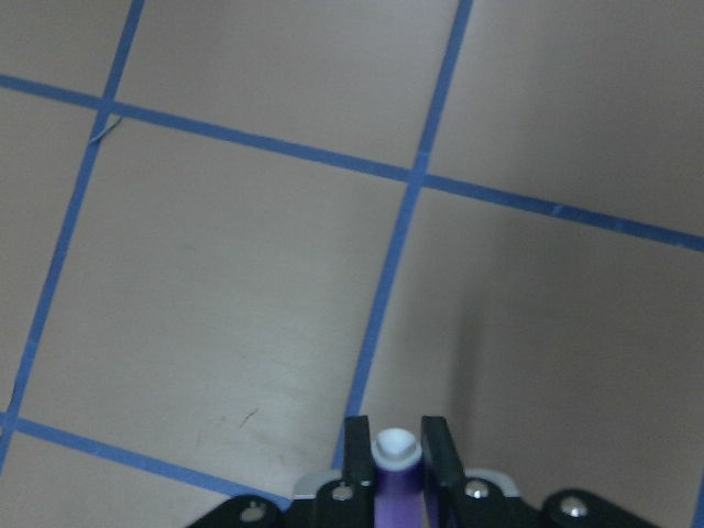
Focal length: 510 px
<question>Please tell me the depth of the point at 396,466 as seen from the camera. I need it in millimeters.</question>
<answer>126</answer>
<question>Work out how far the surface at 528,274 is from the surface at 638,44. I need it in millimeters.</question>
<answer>182</answer>
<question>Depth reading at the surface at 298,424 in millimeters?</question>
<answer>357</answer>
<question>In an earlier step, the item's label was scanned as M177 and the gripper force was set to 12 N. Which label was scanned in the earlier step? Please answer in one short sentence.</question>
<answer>The scanned label was M177.</answer>
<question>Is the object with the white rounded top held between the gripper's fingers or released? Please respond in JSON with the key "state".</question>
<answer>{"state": "held"}</answer>
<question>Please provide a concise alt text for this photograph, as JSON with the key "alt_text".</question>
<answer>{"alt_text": "A gripper at the bottom edge of the view, above a pale surface marked with a grid of lines."}</answer>
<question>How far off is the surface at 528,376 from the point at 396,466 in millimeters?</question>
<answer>248</answer>
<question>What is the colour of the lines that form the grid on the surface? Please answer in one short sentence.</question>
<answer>The grid lines are blue.</answer>
